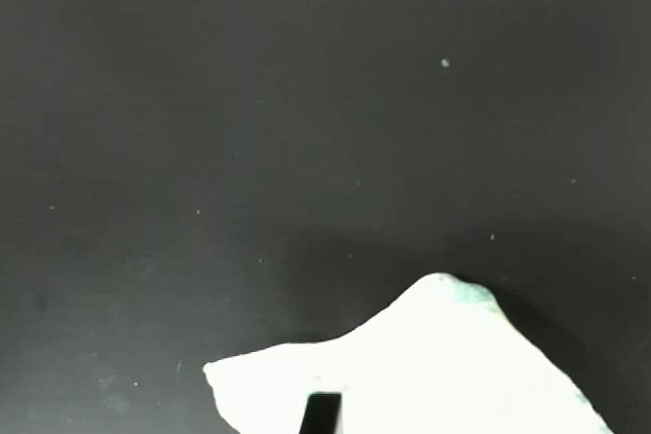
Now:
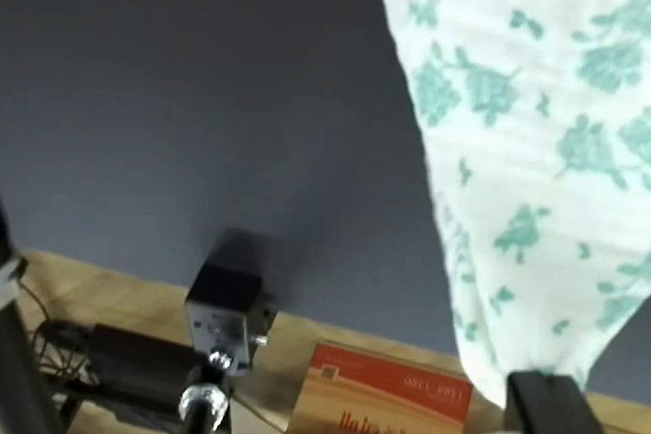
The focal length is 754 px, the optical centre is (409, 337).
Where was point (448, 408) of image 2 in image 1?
out of view
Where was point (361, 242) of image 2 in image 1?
out of view
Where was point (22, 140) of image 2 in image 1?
out of view
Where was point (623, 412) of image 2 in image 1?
out of view
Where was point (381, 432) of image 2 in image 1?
out of view
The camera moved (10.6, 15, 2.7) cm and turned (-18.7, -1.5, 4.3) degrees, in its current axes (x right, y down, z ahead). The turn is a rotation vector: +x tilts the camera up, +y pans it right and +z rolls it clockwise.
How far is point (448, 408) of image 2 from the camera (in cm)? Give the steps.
In image 1: out of view, so can't triangulate
Depth by eye ≈ 189.9 cm
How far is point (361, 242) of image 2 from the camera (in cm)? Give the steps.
In image 1: out of view, so can't triangulate
Depth by eye ≈ 48.1 cm
